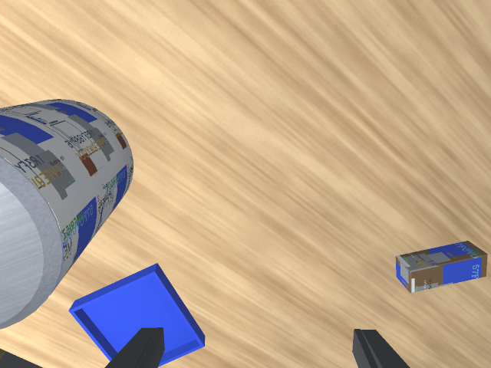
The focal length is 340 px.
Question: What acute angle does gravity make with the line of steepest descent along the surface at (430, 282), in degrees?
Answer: 90°

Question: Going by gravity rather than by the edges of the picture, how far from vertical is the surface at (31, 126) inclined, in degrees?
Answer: 0°

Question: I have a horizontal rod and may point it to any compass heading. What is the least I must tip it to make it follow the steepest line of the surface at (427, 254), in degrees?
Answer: 90°

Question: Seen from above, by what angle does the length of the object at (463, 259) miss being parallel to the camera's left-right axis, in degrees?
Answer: 10°

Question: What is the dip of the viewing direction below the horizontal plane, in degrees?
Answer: 71°

